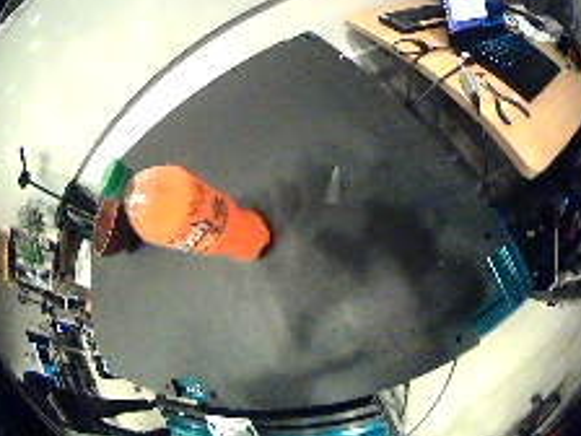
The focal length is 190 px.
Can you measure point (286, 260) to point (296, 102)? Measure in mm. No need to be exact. 323
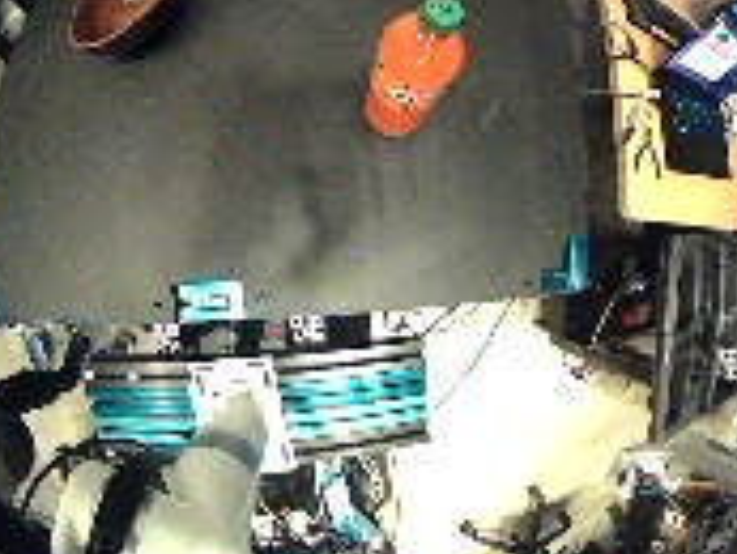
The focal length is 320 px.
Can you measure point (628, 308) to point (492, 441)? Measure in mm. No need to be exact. 916
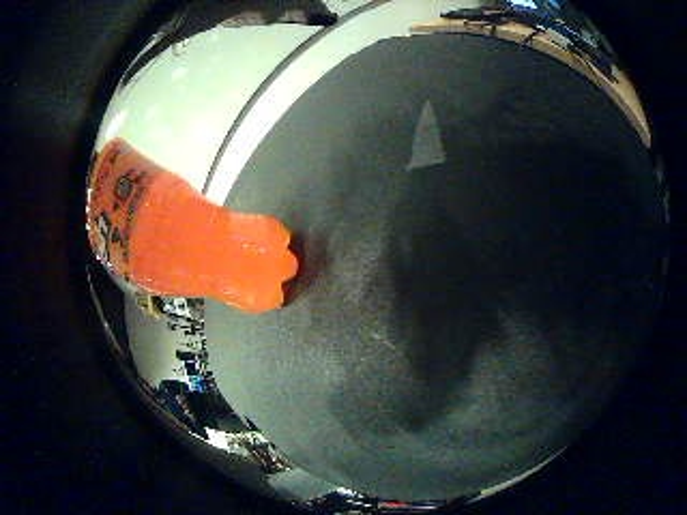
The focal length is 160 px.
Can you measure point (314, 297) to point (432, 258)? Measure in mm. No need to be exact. 77
